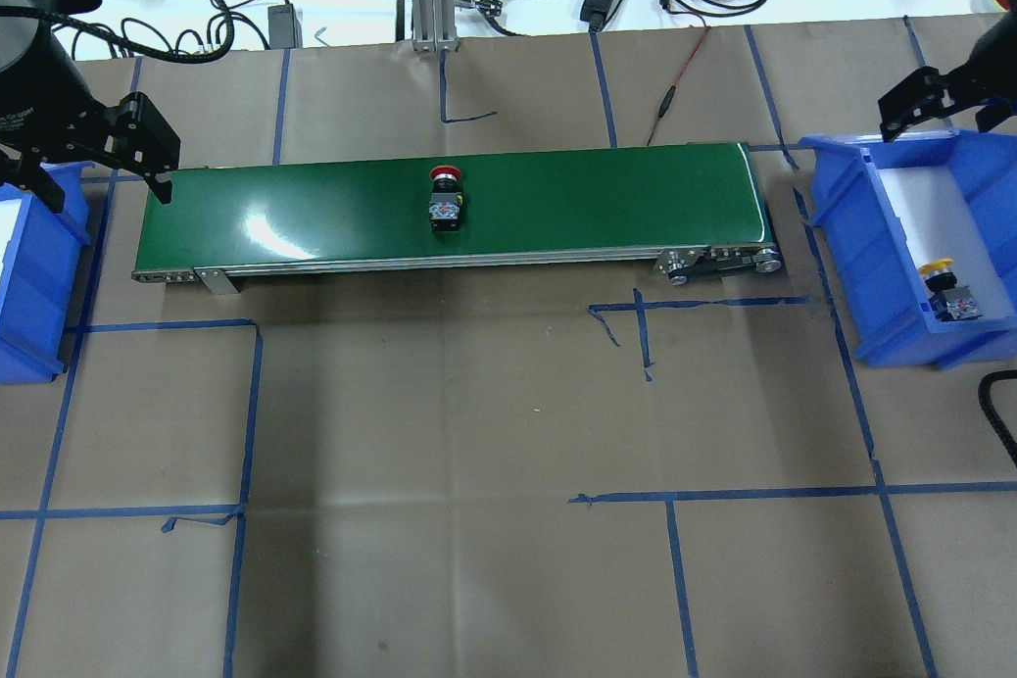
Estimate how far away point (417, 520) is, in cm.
77.9
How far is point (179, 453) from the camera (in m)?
0.829
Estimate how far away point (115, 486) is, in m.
0.812
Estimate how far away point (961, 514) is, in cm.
75.3
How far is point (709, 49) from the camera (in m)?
1.038
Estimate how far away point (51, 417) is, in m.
0.860
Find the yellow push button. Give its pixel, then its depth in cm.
(950, 303), 79.5 cm
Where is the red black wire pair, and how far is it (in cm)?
(668, 97), 100.8 cm
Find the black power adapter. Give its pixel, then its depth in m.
(284, 24), 1.209 m
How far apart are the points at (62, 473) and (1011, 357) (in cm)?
114.9
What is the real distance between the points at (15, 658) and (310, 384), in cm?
43.2
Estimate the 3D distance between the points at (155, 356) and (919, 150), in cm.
102.9
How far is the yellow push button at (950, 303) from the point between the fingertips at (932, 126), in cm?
23.5
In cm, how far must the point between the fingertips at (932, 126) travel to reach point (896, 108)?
9.8
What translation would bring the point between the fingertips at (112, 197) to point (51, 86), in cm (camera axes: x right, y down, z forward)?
2.7, -4.4, -13.9
